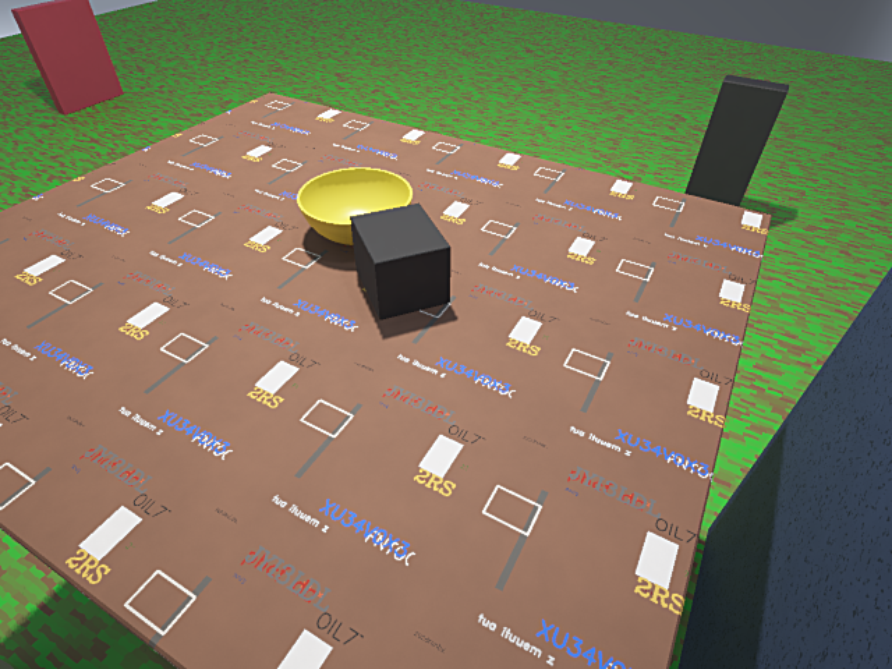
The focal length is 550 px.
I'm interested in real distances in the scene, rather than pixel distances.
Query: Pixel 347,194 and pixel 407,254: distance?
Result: 9.2 inches.
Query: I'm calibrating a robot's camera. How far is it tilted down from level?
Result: 43 deg.
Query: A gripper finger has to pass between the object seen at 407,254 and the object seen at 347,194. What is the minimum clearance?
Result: 0.5 inches.
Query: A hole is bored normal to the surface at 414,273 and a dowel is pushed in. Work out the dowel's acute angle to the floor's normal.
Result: 90 deg.
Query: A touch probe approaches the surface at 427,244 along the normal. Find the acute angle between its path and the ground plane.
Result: 88 deg.
